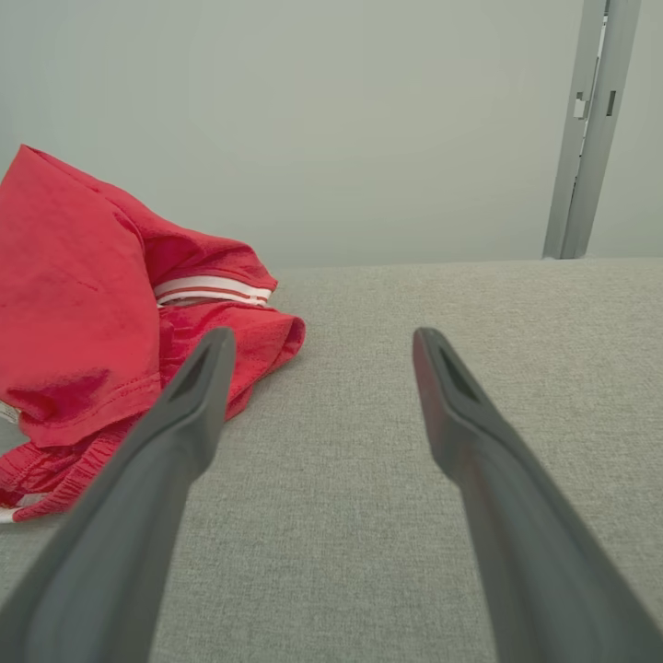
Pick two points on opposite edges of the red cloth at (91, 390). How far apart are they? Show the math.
Physical size ~ 19.9 cm
Edges: (33, 517), (168, 222)
Apparent size = sqrt((168 - 33)**2 + (517 - 222)**2) = 324 px
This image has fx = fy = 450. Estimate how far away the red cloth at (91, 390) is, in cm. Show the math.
Distance from the camera = focal length * physical size / apparent size = 450 * 19.9 / 324 = 27.6 cm
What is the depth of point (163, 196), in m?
0.781
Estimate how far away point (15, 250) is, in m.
0.281
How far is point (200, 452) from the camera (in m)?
0.082
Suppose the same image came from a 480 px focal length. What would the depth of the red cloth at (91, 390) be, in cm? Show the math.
Distance from the camera = focal length * physical size / apparent size = 480 * 19.9 / 324 = 29.5 cm
